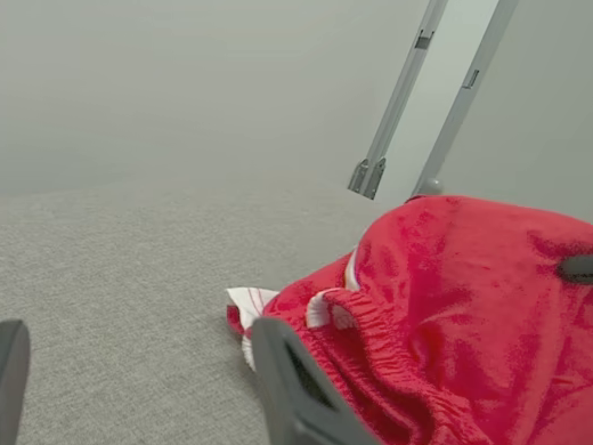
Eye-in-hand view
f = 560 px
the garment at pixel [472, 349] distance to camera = 24.6 cm.
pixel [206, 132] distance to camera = 91.2 cm.
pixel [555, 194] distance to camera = 103.4 cm.
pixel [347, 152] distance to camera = 123.1 cm.
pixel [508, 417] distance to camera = 22.7 cm.
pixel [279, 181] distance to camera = 60.4 cm.
